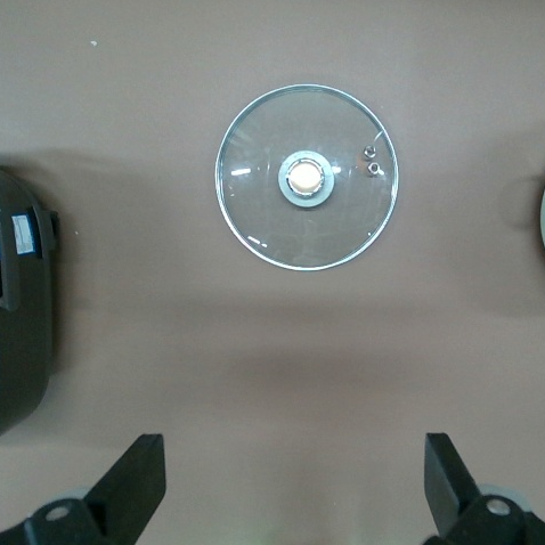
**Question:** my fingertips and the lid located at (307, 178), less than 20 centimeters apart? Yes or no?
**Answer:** No.

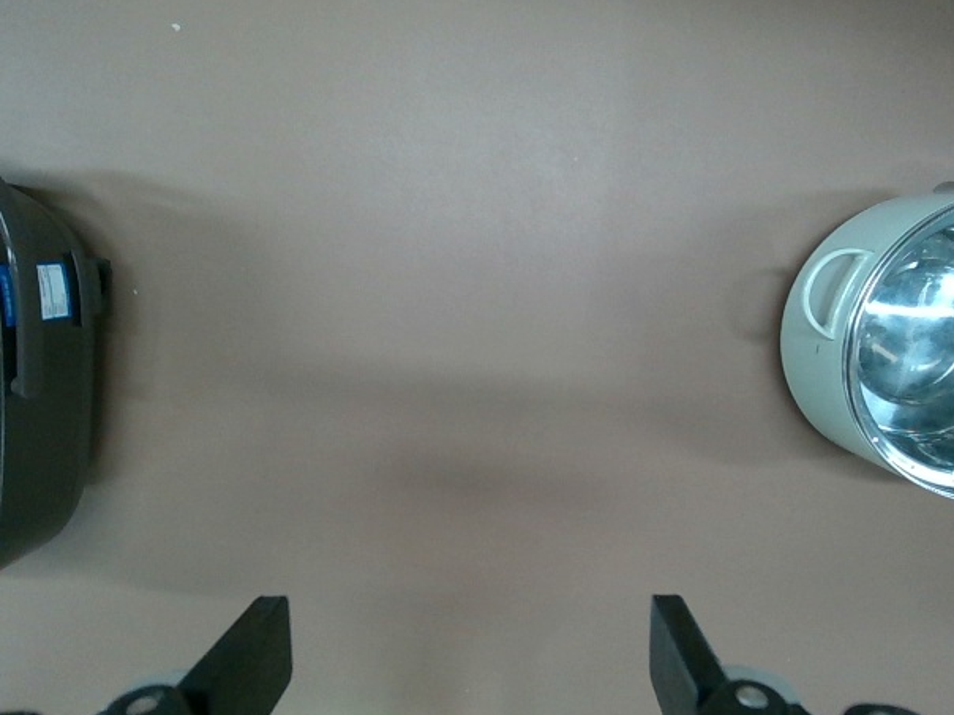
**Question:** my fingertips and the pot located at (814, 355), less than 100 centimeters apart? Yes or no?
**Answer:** Yes.

